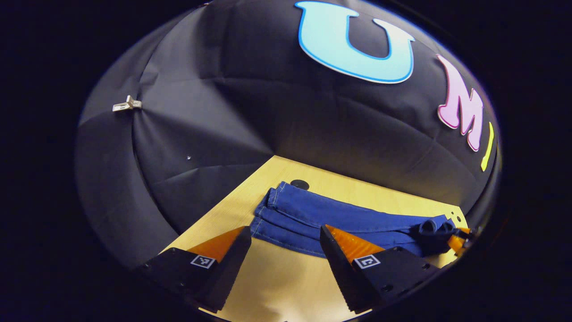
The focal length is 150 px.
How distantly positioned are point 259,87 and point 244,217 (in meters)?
0.368

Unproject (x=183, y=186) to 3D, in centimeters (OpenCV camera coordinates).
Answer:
(-36.0, 9.0, 40.5)

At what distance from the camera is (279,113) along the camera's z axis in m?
0.380

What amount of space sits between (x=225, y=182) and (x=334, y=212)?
375 millimetres

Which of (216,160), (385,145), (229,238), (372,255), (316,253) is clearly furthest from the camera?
(216,160)

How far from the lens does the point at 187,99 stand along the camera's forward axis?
32.4 centimetres

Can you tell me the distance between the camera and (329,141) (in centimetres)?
39.6

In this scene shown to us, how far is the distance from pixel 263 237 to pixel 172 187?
389 mm

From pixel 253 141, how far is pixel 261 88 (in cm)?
20.2

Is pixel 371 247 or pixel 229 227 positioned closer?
pixel 371 247

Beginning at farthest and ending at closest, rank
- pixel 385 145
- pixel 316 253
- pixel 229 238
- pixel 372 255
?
pixel 385 145
pixel 316 253
pixel 229 238
pixel 372 255

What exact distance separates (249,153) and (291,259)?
391 mm

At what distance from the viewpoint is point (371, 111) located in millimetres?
274

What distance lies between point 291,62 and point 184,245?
0.492m

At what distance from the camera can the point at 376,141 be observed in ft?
1.079

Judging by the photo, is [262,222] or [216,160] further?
[216,160]

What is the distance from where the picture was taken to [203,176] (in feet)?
1.438

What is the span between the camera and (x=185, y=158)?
0.388 meters

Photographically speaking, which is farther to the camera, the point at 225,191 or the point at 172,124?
the point at 225,191

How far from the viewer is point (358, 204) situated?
0.362 metres

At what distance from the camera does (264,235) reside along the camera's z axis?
9.56 inches

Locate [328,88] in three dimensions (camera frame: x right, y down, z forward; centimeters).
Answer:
(9.8, -19.5, 27.7)

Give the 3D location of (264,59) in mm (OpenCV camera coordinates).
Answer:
(-53, -293, 261)
